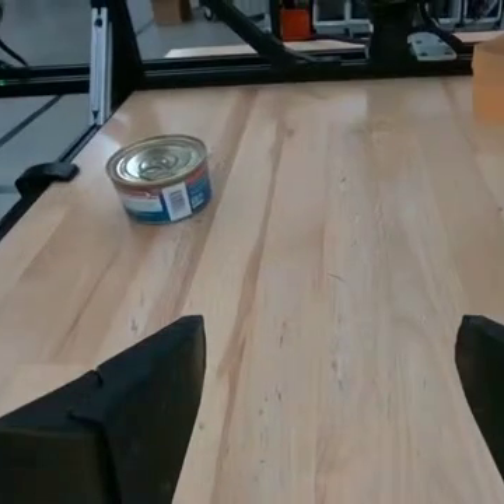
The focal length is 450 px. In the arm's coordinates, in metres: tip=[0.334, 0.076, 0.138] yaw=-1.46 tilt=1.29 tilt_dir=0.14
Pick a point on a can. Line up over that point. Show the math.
Can: at (157, 168)
Spot straight below the gripper: below the picture
Error right in the picture ≈ -0.125 m
Error up in the picture ≈ 0.266 m
Picture right, in the arm's axes = (cos(yaw), sin(yaw)) = (cos(-1.46), sin(-1.46)) = (0.111, -0.994)
Picture up, in the arm's axes = (-sin(yaw), cos(yaw)) = (0.994, 0.111)
Move = error right × picture right + error up × picture up = -0.125 × (0.111, -0.994) + 0.266 × (0.994, 0.111) = (0.251, 0.154) m
Goal = tip + move = (0.334, 0.076) + (0.251, 0.154) = (0.585, 0.230) m
Distance to move = √(0.251² + 0.154²) = 0.294 m
Lined up before the move (within 0.02 m)? 0.294 ≥ 0.02, so no
